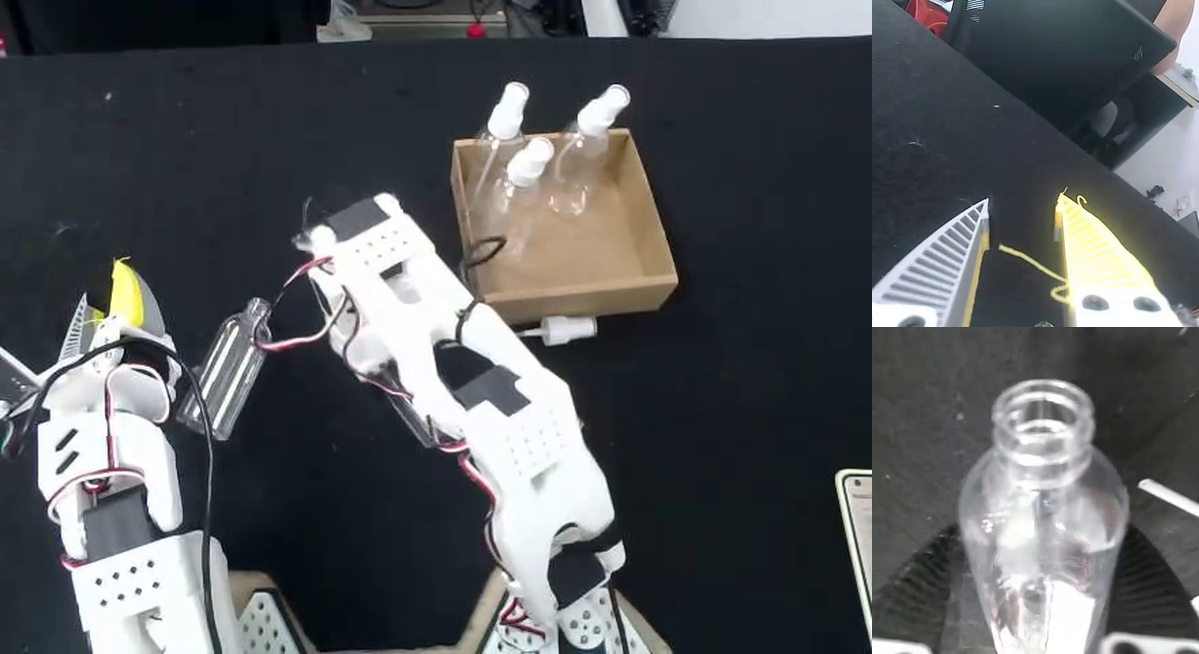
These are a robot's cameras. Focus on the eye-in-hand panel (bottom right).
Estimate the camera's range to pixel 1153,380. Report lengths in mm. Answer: 96
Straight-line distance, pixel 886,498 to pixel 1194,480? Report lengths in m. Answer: 0.106
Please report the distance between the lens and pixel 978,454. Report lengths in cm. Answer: 11.8
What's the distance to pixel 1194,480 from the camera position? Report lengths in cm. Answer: 12.2
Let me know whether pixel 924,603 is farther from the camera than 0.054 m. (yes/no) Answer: Yes
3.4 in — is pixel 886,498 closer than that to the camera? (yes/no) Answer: No
